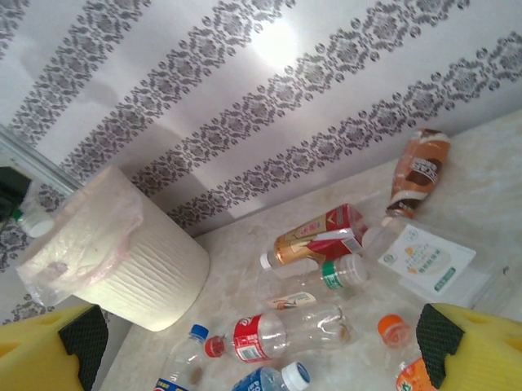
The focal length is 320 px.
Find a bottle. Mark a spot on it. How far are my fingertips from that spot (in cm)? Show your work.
Where the fingertips would meet: pixel (263, 319), depth ~ 9.3 cm
Bottle: pixel (182, 372), depth ~ 51.2 cm
Ahead = object depth - fingertip depth = 51.2 - 9.3 = 41.9 cm
Right of the fingertips ~ -12.8 cm
Down from the fingertips ~ 24.4 cm
Straight-line distance = sqrt(ahead**2 + right**2 + down**2) = sqrt(41.9**2 + (-12.8)**2 + 24.4**2) = 50.1 cm
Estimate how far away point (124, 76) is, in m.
0.59
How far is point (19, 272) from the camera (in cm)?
55.2
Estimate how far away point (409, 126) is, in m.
0.54
